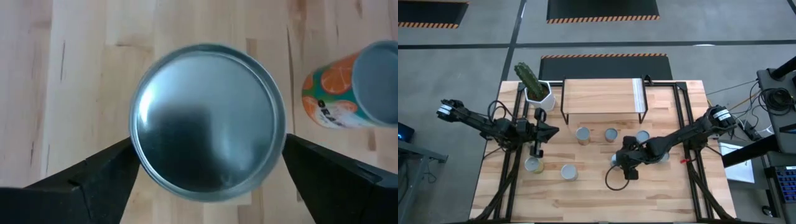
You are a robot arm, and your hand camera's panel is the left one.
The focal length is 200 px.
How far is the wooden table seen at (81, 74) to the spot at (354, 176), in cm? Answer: I'd say 19.7 cm.
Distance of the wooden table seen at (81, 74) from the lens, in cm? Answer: I'd estimate 17.7 cm.
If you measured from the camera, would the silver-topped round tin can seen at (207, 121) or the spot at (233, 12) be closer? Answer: The silver-topped round tin can seen at (207, 121) is nearer.
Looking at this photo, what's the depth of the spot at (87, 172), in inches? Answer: Around 2.6 in.
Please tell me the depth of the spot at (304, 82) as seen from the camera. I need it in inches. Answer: The depth is 7.8 in.
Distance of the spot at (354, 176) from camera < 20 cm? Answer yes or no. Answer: Yes
